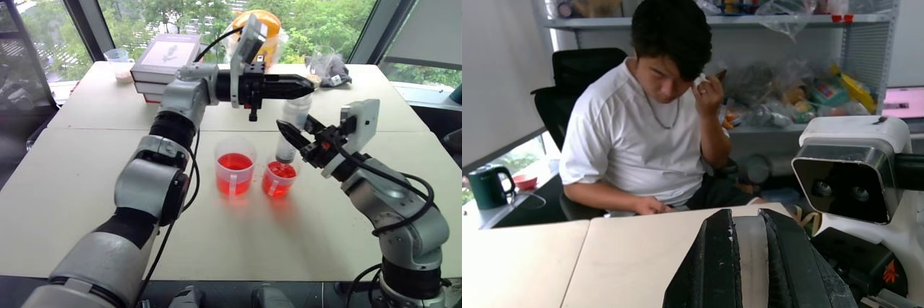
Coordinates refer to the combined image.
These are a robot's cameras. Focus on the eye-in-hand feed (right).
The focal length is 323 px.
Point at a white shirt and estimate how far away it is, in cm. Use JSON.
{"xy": [644, 138], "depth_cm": 92.5}
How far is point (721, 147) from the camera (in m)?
1.10
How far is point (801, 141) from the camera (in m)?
0.15
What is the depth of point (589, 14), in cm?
131.1
